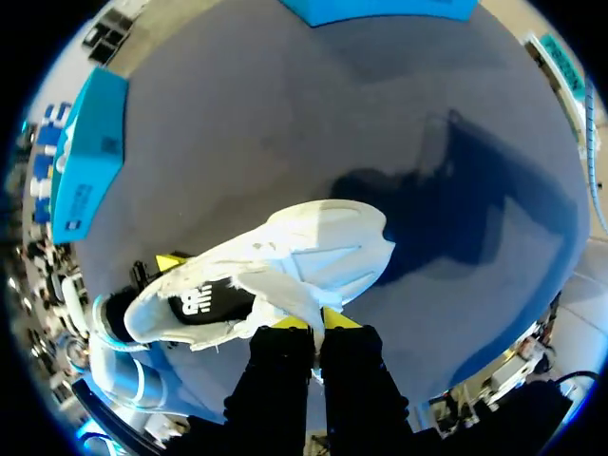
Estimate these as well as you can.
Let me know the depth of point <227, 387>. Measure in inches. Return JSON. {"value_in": 10.2}
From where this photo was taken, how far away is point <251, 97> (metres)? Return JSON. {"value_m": 0.199}
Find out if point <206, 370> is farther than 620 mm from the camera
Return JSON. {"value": false}
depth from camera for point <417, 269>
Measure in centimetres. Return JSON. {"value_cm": 20.5}
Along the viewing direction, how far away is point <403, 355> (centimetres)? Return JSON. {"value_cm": 21.8}
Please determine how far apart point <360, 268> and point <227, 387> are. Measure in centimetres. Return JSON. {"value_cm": 34.7}
